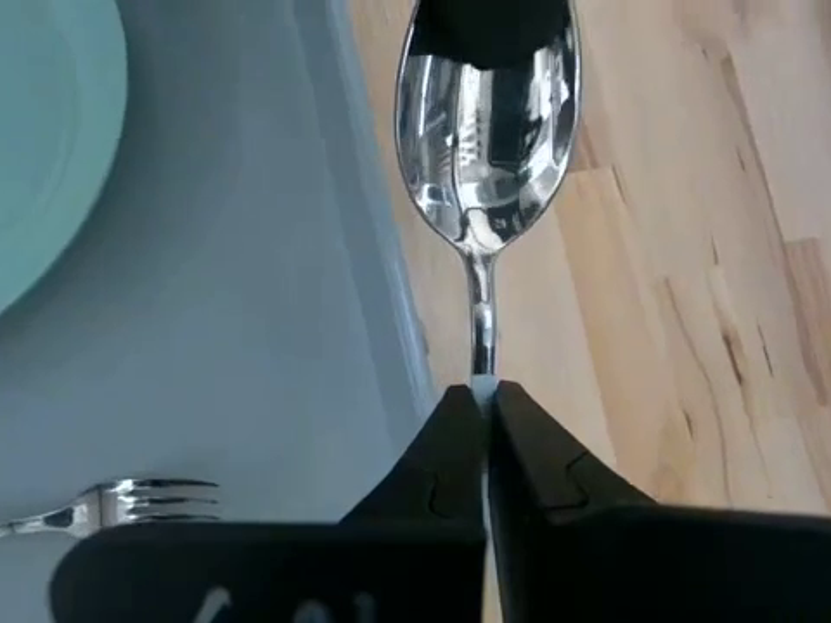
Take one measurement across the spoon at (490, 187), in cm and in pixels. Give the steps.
Real span ~ 2.6 cm
Endpoints: (407, 187), (558, 187)
Span in the image = 558 - 407 = 151 px
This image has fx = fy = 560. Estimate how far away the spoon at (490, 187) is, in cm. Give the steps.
Distance from the camera = focal length * real span / span in the image = 560 * 2.6 / 151 = 9.6 cm
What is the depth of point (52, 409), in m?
0.23
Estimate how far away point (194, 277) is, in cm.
24.6
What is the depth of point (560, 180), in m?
0.10
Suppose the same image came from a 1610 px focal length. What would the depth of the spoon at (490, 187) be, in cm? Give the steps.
Distance from the camera = focal length * real span / span in the image = 1610 * 2.6 / 151 = 27.7 cm
